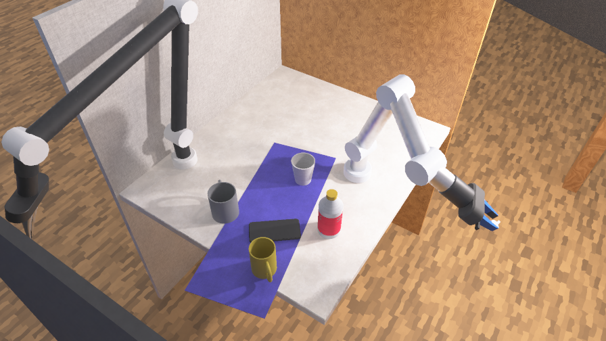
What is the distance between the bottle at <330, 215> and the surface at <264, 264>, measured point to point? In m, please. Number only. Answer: 0.22
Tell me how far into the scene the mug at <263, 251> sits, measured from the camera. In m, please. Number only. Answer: 1.20
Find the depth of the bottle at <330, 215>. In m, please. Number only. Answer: 1.19
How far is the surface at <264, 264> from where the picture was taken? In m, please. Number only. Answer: 1.13
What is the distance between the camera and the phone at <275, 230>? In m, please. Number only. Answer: 1.28
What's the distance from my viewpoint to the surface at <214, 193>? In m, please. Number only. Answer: 1.31
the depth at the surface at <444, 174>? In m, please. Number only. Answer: 1.05
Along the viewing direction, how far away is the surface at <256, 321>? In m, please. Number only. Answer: 1.77
